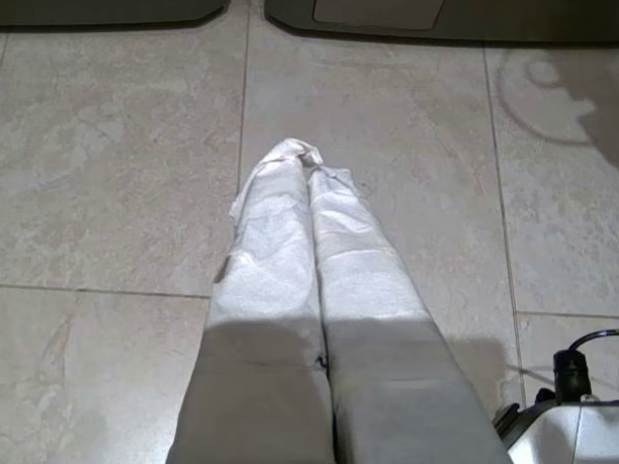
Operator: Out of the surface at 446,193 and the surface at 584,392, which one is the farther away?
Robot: The surface at 446,193.
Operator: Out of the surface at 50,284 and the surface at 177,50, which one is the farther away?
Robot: The surface at 177,50.
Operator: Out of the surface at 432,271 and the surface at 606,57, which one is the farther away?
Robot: The surface at 606,57.
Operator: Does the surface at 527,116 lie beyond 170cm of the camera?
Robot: Nope.
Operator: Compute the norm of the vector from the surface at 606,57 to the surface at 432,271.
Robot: 43.7cm.
